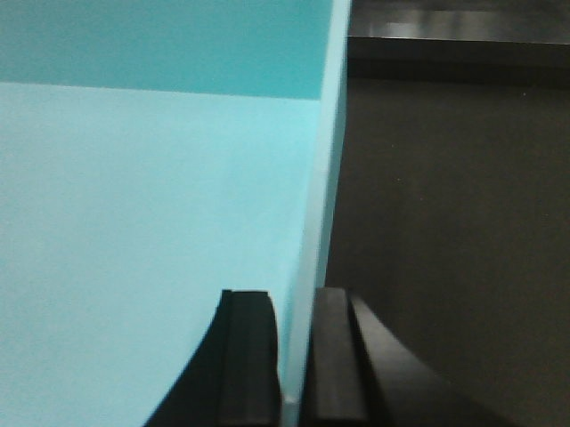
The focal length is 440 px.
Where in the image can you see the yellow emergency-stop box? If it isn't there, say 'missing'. missing
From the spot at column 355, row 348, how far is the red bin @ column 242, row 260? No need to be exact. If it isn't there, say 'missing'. missing
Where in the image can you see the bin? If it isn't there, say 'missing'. column 134, row 223
